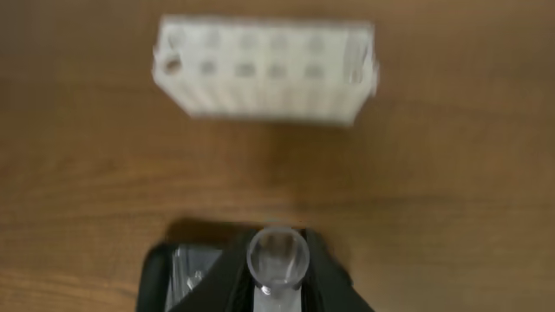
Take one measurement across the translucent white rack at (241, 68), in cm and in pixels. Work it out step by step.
Real size ≈ 18.1 cm
Opposite edges: (154, 65), (377, 74)
Size in the image = sqrt((377 - 154)^2 + (74 - 65)^2) = 223 px
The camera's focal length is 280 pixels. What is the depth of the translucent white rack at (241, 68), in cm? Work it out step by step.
Distance from the camera = focal length * real size / size in the image = 280 * 18.1 / 223 = 22.7 cm
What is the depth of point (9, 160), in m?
0.315
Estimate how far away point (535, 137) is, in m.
0.287
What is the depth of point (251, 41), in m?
0.226
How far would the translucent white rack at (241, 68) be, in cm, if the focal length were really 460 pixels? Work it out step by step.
Distance from the camera = focal length * real size / size in the image = 460 * 18.1 / 223 = 37.3 cm
